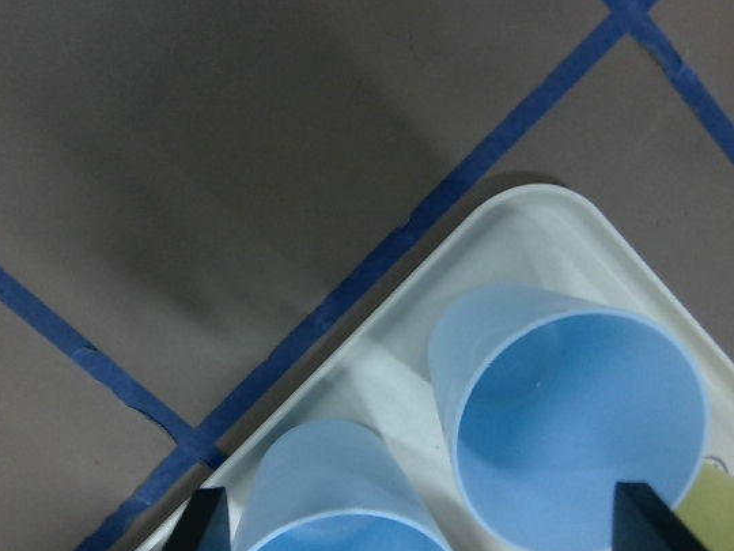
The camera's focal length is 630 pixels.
1. How far are the surface at x=693, y=138 and the surface at x=114, y=529 from each other, in mm?
284 mm
2. Need to know the nearer one: the surface at x=528, y=483 or the surface at x=114, y=529.
the surface at x=528, y=483
3. what is distance between the surface at x=75, y=460 and the surface at x=176, y=169
In mm, please.
122 mm
4. Guess how far the surface at x=215, y=359 is from the lens. In mm, please.
249 mm
5. Report the depth value at the surface at x=176, y=169. In mm, please.
233 mm
6. In this picture, how far from the camera is the surface at x=693, y=138, in mm?
256 mm
7. How far from the camera would you say the surface at x=587, y=191 is, in mm?
255 mm
